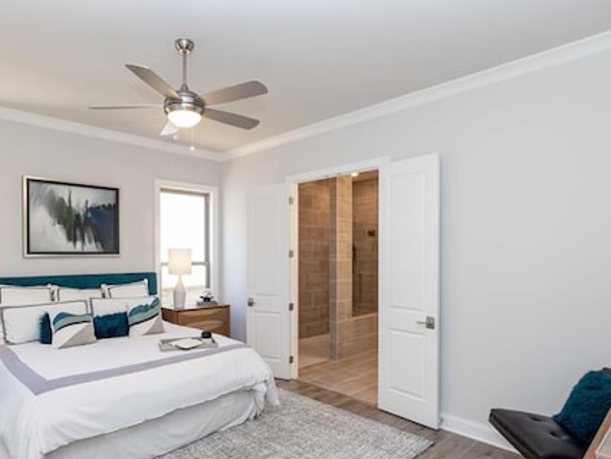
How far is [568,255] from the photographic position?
10.1 feet

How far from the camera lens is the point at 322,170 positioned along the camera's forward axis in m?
4.49

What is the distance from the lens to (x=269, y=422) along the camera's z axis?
335 centimetres

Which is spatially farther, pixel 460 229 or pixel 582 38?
pixel 460 229

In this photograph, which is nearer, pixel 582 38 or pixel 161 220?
pixel 582 38

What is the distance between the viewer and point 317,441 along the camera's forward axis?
309 cm

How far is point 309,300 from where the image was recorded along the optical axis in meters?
6.71

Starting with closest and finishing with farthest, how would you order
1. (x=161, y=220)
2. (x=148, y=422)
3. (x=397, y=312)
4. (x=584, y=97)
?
(x=148, y=422) < (x=584, y=97) < (x=397, y=312) < (x=161, y=220)

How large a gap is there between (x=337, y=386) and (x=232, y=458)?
6.47 feet

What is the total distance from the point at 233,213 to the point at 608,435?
4.38 meters

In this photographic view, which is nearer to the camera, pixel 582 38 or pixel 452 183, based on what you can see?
pixel 582 38

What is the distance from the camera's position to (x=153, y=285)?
4644mm

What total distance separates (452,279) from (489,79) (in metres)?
1.59

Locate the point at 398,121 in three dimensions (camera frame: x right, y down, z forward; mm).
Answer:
(820, -976, 3966)

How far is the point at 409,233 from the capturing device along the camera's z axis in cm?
375

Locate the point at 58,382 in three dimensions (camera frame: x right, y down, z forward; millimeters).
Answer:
(-1533, 945, 2243)

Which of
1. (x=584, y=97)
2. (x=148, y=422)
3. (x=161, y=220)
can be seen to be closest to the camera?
(x=148, y=422)

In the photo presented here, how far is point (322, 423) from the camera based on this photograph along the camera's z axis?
3.41 meters

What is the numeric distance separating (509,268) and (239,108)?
2651 mm

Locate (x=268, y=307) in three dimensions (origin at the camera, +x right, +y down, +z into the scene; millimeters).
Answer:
(-470, 940, 4773)

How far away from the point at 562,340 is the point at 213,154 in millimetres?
4296

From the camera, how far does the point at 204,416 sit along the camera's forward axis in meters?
2.96

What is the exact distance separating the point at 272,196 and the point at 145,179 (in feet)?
5.13
